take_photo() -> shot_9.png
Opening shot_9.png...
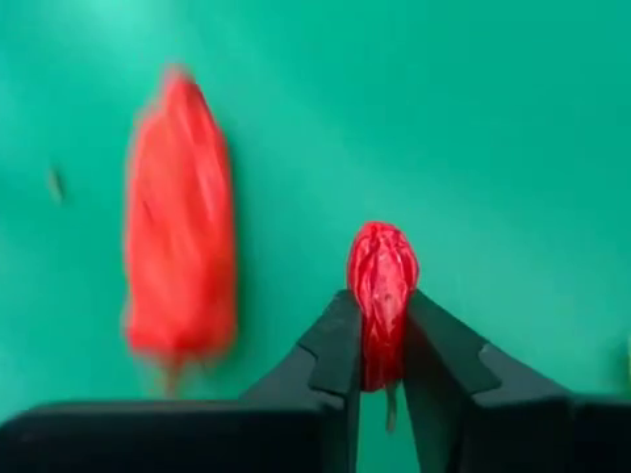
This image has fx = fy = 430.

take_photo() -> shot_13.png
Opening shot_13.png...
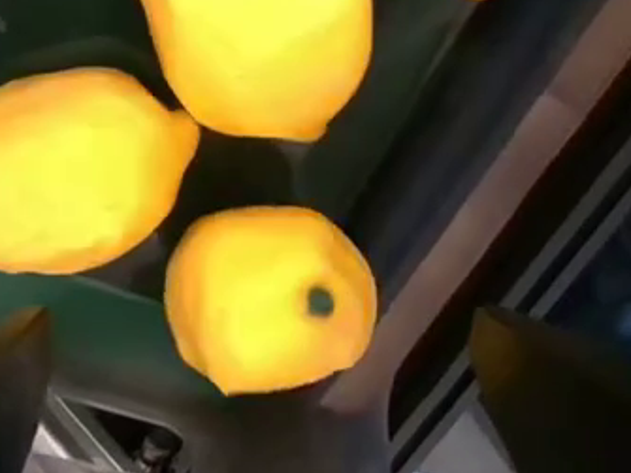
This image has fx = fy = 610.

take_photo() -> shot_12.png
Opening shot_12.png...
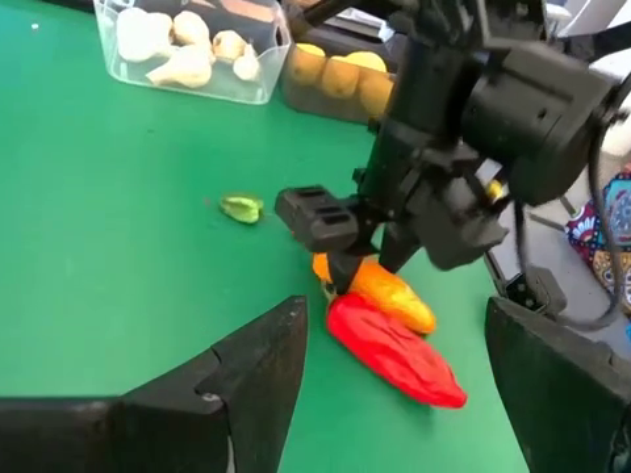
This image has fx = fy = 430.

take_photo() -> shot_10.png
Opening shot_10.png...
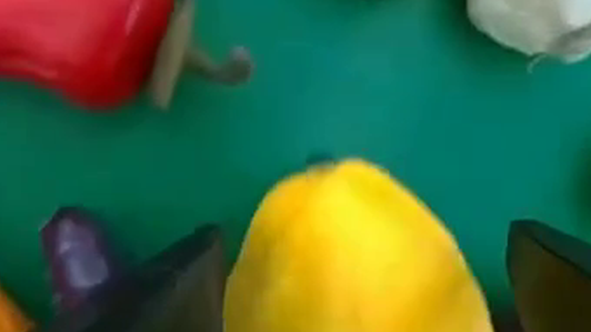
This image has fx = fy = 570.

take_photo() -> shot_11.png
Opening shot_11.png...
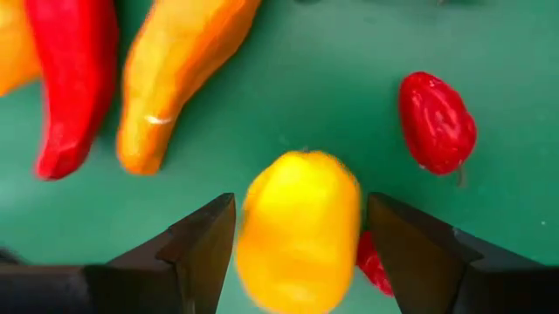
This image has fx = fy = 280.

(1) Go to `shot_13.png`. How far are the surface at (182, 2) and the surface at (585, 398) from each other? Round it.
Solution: 4 inches
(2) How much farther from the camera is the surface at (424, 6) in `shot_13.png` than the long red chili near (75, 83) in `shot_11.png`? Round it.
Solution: 2 inches
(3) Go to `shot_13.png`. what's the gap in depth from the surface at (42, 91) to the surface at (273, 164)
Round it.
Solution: 3 inches
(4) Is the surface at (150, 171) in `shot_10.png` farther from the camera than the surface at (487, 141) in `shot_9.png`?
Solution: no
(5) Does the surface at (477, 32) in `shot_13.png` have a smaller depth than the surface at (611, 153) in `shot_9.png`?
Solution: no
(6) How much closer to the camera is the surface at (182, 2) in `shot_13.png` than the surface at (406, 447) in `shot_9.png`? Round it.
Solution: 2 inches
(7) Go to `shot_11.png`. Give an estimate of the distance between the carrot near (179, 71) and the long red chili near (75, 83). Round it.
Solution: 2 inches
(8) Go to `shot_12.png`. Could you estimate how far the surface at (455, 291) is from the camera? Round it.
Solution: 16 inches
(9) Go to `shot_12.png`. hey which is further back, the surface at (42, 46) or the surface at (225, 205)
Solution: the surface at (42, 46)
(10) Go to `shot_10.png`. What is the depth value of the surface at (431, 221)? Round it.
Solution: 5 inches
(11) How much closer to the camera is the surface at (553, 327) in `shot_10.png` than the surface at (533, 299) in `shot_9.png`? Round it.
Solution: 3 inches
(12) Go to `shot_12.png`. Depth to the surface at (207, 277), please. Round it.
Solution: 14 inches
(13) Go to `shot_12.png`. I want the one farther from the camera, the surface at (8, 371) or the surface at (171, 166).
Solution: the surface at (171, 166)
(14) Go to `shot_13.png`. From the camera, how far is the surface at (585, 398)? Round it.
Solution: 4 inches
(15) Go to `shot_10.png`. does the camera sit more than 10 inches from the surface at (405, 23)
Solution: no
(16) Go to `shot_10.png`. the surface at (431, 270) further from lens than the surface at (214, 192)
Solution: no
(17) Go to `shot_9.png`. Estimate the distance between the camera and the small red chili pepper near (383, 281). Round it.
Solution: 4 inches
